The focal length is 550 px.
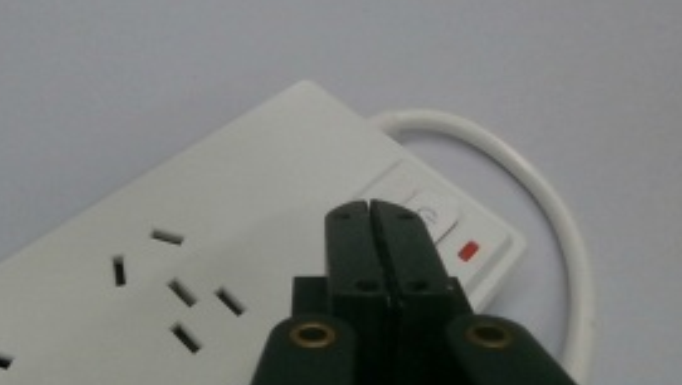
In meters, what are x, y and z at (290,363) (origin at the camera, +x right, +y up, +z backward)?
(-0.006, -0.021, -0.066)

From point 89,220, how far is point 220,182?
33 mm

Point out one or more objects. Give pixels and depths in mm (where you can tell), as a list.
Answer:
- red indicator (466, 250): 138 mm
- rocker switch (426, 210)
- cord (547, 207)

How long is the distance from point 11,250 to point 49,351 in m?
0.052

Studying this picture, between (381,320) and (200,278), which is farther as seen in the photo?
(200,278)

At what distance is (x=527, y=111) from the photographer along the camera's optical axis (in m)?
0.215

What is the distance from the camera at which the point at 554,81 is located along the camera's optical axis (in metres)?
0.230

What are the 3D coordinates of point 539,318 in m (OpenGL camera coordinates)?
(0.058, -0.037, -0.160)

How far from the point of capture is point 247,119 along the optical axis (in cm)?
15.6

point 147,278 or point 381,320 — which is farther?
point 147,278

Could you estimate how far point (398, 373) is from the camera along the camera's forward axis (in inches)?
3.08

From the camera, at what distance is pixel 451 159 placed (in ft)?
0.632

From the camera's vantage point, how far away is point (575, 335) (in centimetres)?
15.0

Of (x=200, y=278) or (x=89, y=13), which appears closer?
(x=200, y=278)

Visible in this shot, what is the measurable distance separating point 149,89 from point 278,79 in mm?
46

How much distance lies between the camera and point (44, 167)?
164mm

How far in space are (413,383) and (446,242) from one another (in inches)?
2.49

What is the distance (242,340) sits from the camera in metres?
0.116
